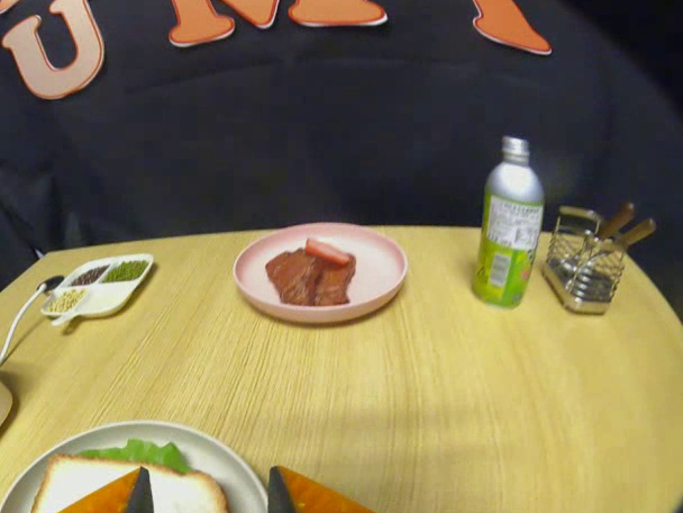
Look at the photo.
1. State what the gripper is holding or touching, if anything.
The gripper doesn't appear to be holding anything; its open tips are above the table and the plate with bread.
2. I need to know which is nearer the camera, the surface at (292,426) or the surface at (8,151).
The surface at (292,426) is nearer the lens.
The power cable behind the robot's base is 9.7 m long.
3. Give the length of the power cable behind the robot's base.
The power cable behind the robot's base is 9.7 m long.
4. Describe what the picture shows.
A light wooden table in front of a dark cloth backdrop holds plates of food, a divided dish, a bottle and a wire rack of utensils, with orange gripper tips in the foreground.
5. Say the depth of the surface at (131,189). Use centimeters.
Roughly 72.7 cm from the viewpoint.
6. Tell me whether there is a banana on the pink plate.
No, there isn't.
7. Find the depth of the surface at (229,474). Use centimeters.
Around 19.2 cm.
8. Is the wooden table at (435,412) set back farther from the camera than the green bottle at (509,227)?
No
